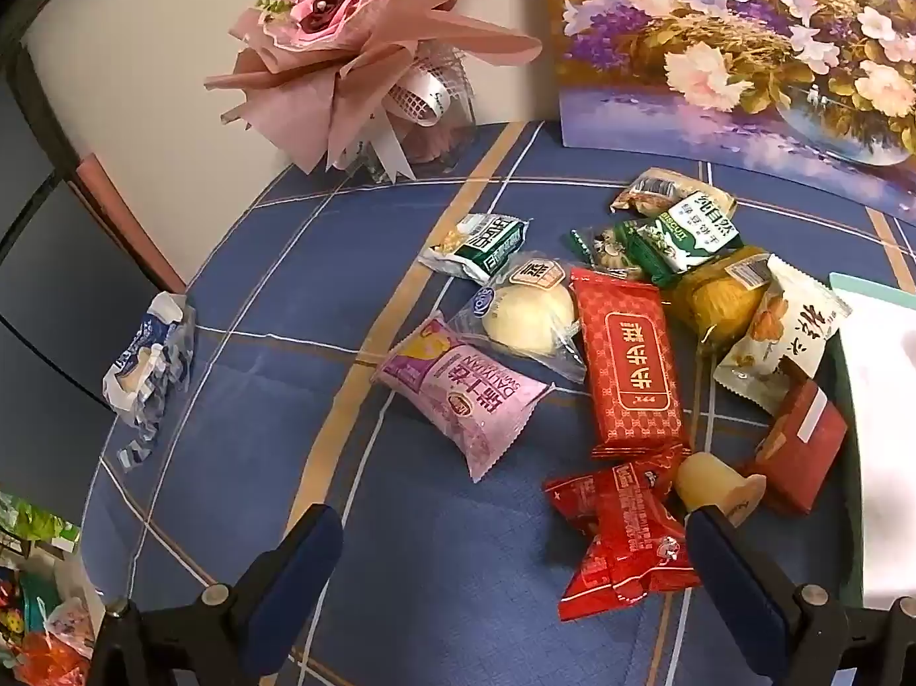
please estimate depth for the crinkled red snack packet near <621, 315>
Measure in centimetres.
22.9 centimetres
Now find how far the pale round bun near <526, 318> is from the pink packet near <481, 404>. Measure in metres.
0.053 metres
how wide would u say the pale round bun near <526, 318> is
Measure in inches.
2.0 inches
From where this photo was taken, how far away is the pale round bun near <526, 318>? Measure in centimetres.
22.0 centimetres
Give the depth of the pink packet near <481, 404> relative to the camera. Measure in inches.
8.3 inches
